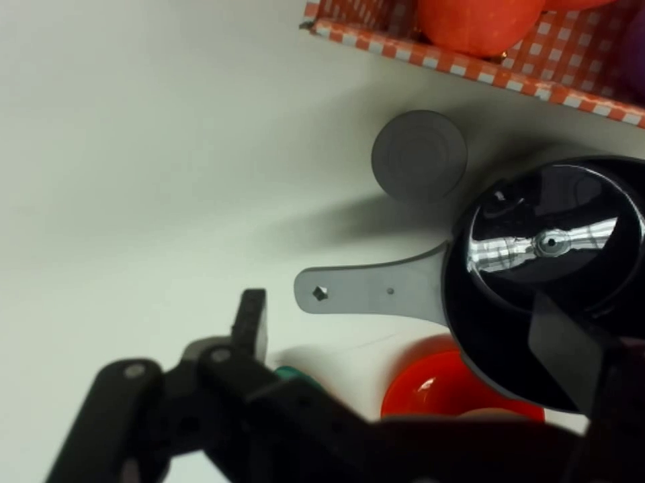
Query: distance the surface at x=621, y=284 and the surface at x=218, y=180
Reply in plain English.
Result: Estimated: 23.9 cm.
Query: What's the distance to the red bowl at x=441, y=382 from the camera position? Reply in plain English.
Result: About 30.6 cm.
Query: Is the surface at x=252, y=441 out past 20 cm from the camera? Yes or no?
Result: no
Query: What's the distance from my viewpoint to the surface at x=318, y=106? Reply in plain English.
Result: Close to 28.8 cm.
